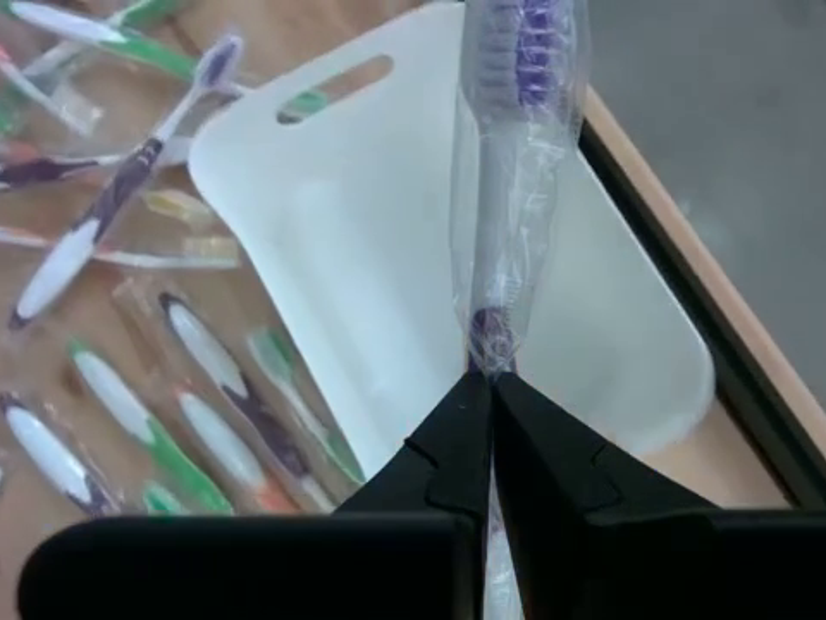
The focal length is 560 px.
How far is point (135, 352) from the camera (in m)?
0.280
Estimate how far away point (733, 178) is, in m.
1.124
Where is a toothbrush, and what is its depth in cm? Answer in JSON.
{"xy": [66, 259], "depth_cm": 27.2}
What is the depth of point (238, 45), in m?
0.299
